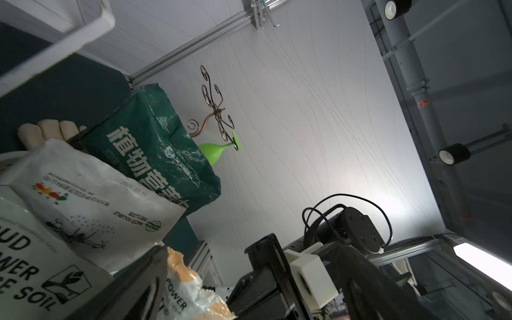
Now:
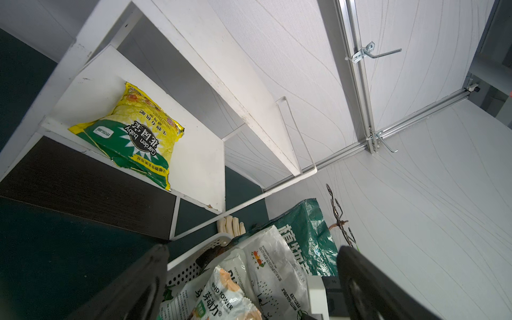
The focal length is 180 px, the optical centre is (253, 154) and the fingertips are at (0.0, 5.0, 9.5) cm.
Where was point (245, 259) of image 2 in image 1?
[20, 199]
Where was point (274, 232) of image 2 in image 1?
[63, 149]
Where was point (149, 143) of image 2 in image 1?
out of view
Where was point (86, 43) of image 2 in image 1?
out of view
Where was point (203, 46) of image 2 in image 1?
out of view
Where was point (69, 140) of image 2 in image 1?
out of view
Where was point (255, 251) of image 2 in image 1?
[37, 183]
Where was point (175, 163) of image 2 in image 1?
out of view
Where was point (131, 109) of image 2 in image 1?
out of view
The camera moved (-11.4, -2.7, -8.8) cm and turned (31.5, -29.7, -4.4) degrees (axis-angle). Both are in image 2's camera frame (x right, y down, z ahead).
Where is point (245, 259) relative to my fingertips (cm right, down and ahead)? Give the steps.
In image 1: (20, 199)
Lens distortion: small
Without the rotation = (20, 199) rotated by (-31.5, 29.7, 4.4) degrees = (148, 272)
Disparity in x = 148 - 245 = -97 px
Pixels from centre = 148 - 253 = -105 px
Depth = (focal length * move right - pixels from centre * move ahead) / disparity = (180 * (-11.4) - (-105) * (-8.8)) / (-97) = (-2052 - 924) / (-97) = -2976 / (-97) = 30.7 cm
Right of the camera ≈ -1.3 cm
Down from the camera ≈ 16.8 cm
From the fingertips = (right, down, depth) - fingertips = (-1.3, 16.8, 30.7) - (0.0, 5.0, 9.5) = (-1.3, 11.8, 21.2) cm
Between the fingers? no
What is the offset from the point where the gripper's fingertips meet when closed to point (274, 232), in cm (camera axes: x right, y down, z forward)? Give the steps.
In image 1: (63, 149)
Lens distortion: small
Without the rotation = (63, 149) rotated by (-31.5, 29.7, 4.4) degrees = (187, 235)
Disparity in x = 187 - 274 = -87 px
Pixels from centre = 187 - 253 = -66 px
Depth = (focal length * move right - pixels from centre * move ahead) / disparity = (180 * (-11.4) - (-66) * (-8.8)) / (-87) = (-2052 - 580.8) / (-87) = -2632.8 / (-87) = 30.3 cm
Right of the camera ≈ 3.5 cm
Down from the camera ≈ 12.3 cm
From the fingertips = (right, down, depth) - fingertips = (3.5, 12.3, 30.3) - (0.0, 5.0, 9.5) = (3.5, 7.3, 20.8) cm
Between the fingers? no
